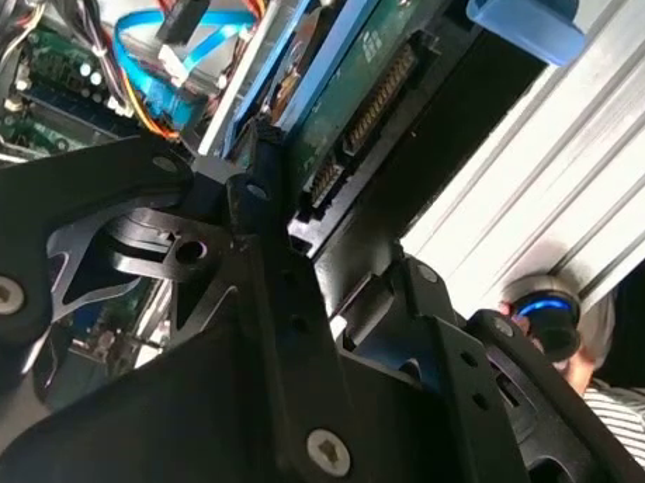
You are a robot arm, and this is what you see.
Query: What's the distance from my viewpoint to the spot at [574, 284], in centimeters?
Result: 53.0 cm
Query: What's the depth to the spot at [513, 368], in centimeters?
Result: 11.2 cm
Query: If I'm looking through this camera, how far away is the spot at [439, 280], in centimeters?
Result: 12.9 cm
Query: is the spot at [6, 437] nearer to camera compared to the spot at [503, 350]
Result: yes
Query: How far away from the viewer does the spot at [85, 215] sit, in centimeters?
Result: 8.5 cm
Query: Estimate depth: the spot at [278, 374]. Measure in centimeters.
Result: 7.2 cm
